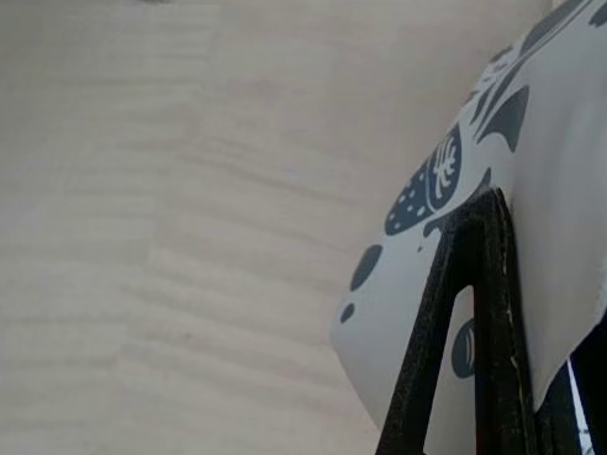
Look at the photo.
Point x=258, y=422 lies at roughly 25 cm from the camera.
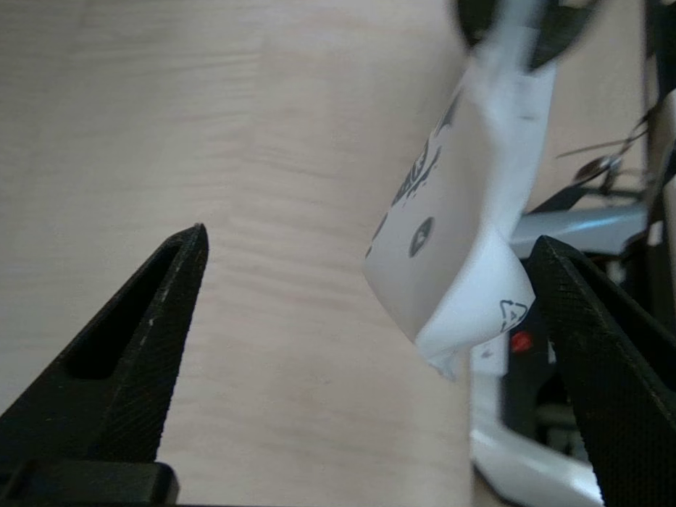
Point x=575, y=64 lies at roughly 119 cm from the camera.
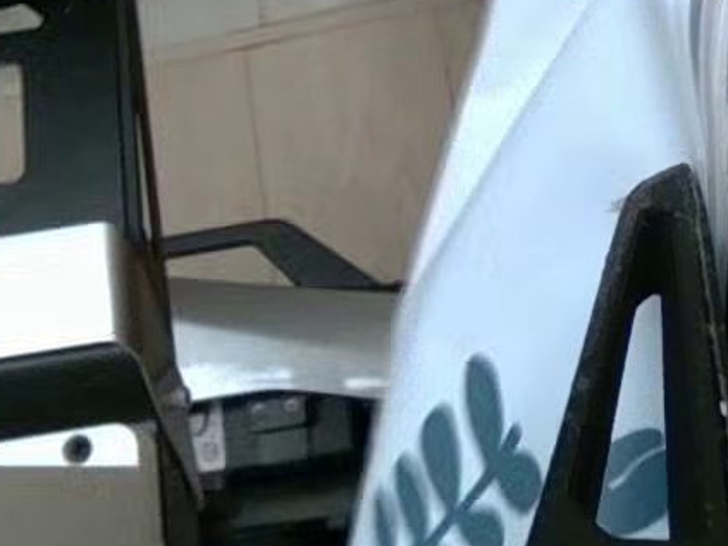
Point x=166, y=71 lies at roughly 131 cm from the camera.
